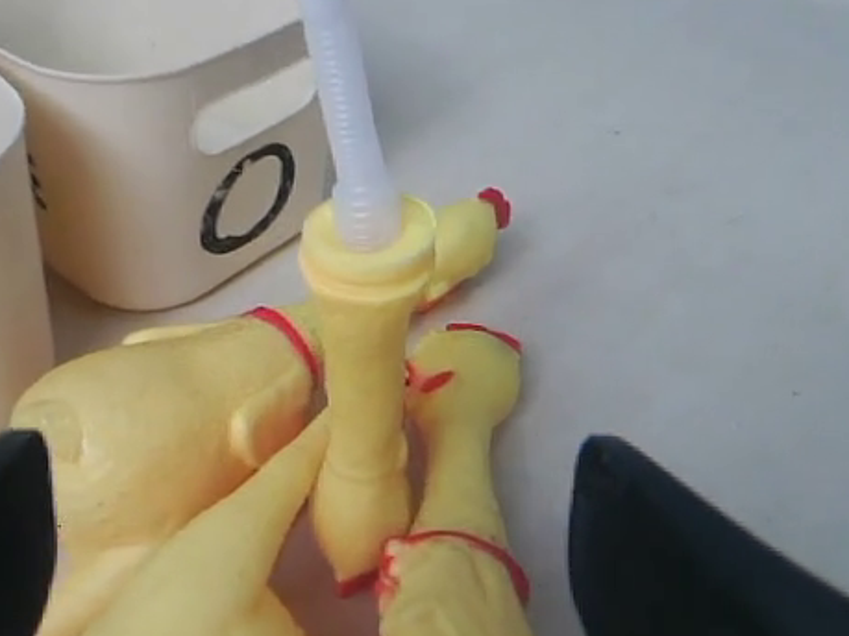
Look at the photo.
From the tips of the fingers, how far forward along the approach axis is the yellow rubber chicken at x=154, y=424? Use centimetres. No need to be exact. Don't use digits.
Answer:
Eighteen centimetres.
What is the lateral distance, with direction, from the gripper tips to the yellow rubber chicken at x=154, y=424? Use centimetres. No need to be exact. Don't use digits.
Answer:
Left: six centimetres.
